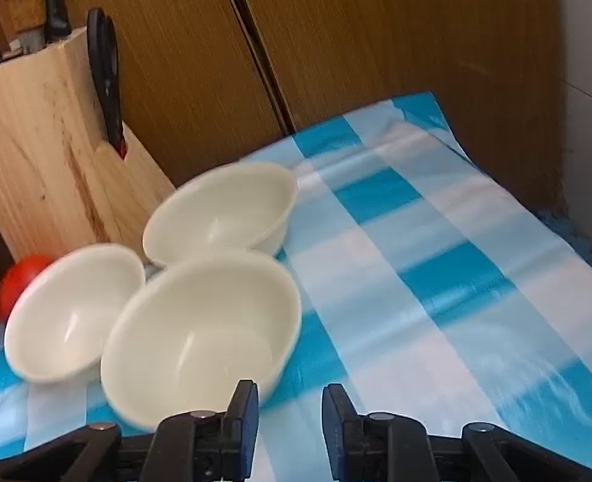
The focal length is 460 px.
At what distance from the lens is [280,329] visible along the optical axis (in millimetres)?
236

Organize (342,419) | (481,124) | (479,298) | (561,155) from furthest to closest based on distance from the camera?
1. (561,155)
2. (481,124)
3. (479,298)
4. (342,419)

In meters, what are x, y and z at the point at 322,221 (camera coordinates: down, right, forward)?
(-0.015, 0.020, 0.349)

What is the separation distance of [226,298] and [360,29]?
0.977 feet

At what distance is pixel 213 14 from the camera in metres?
0.373

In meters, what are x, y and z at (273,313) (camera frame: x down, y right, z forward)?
(0.039, -0.012, 0.245)

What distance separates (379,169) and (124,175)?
0.679 ft

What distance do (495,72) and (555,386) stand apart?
40.5 cm

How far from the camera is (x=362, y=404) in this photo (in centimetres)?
22.3

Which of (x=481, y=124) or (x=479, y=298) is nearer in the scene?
(x=479, y=298)

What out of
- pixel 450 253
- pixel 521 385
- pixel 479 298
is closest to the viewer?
pixel 521 385

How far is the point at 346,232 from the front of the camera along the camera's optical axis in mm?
333

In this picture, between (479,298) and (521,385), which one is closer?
(521,385)

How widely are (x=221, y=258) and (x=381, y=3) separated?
0.303m

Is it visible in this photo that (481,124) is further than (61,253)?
Yes

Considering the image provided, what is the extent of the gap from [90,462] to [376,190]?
31.9cm

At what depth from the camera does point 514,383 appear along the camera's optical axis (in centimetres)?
20.5

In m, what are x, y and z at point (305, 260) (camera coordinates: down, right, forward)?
(0.013, 0.007, 0.321)

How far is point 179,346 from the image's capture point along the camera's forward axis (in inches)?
10.59

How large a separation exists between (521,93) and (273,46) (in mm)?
319

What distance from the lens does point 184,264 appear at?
27.6cm

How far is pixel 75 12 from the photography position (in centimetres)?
32.7

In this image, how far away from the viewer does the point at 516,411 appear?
193 mm
